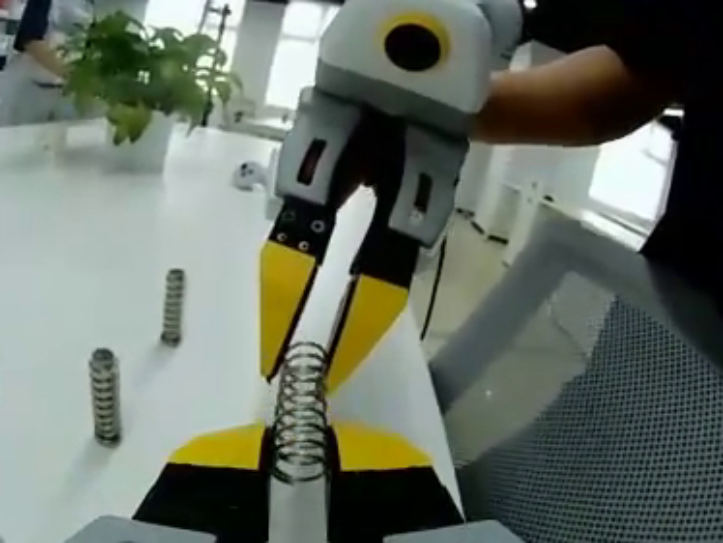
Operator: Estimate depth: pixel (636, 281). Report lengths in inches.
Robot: 9.2 in.
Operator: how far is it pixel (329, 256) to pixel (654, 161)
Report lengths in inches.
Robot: 174.9 in.
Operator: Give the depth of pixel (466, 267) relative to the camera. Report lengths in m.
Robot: 3.501 m.
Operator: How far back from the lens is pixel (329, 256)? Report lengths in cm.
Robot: 53.7 cm.
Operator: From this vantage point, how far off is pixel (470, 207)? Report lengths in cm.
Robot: 524.8 cm.
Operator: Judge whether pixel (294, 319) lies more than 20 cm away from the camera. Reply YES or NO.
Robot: NO.
